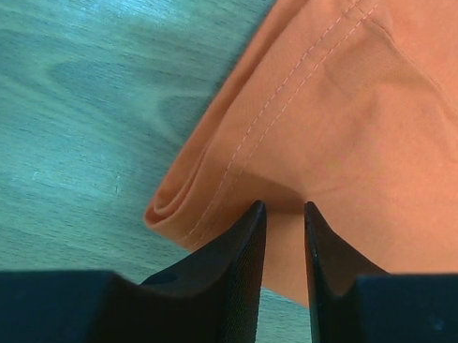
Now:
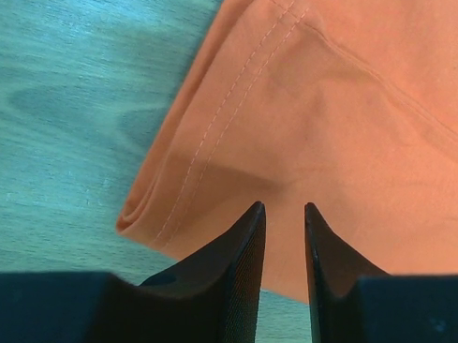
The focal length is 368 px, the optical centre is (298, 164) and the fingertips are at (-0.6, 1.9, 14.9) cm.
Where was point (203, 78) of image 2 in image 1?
[255, 68]
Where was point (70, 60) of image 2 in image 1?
[117, 35]
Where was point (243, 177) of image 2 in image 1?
[281, 179]
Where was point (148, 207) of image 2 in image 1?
[186, 203]
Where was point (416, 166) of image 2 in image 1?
out of view
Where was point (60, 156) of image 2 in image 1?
[94, 137]
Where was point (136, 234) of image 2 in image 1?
[167, 229]
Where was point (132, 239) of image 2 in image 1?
[161, 234]
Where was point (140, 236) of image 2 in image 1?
[170, 232]
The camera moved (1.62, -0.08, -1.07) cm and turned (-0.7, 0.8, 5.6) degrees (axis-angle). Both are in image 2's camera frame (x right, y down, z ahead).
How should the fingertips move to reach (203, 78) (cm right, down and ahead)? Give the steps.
Same point in image 1: (255, 68)
Lens distortion: small
Without the rotation = (255, 68) rotated by (0.7, -0.8, -5.6) degrees = (240, 68)
Parallax in x = 240 - 203 = 37 px
Pixels from centre = 240 - 298 = -58 px
Depth = (focal length · move right - pixels from centre · move ahead) / parallax = (368 · 1.62 - (-58) · (-1.07)) / 37 = (596.16 - 62.06) / 37 = 534.1 / 37 = 14.4 cm
Right of the camera = (x - centre x) · depth / focal length = (203 - 298) · 14.4 / 368 = -3.7 cm
Down from the camera = (y - centre y) · depth / focal length = (78 - 164) · 14.4 / 368 = -3.4 cm
From the fingertips = (right, down, depth) - fingertips = (-3.7, -3.4, 14.4) - (-0.6, 1.9, 14.9) = (-3.1, -5.3, -0.5) cm
Between the fingers? no
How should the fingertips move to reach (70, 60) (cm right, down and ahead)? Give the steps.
Same point in image 1: (117, 35)
Lens distortion: small
Without the rotation = (117, 35) rotated by (0.7, -0.8, -5.6) degrees = (98, 48)
Parallax in x = 98 - 70 = 28 px
Pixels from centre = 98 - 298 = -200 px
Depth = (focal length · move right - pixels from centre · move ahead) / parallax = (368 · 1.62 - (-200) · (-1.07)) / 28 = (596.16 - 214) / 28 = 382.16 / 28 = 13.6 cm
Right of the camera = (x - centre x) · depth / focal length = (70 - 298) · 13.6 / 368 = -8.4 cm
Down from the camera = (y - centre y) · depth / focal length = (60 - 164) · 13.6 / 368 = -3.8 cm
From the fingertips = (right, down, depth) - fingertips = (-8.4, -3.8, 13.6) - (-0.6, 1.9, 14.9) = (-7.8, -5.7, -1.3) cm
Between the fingers? no
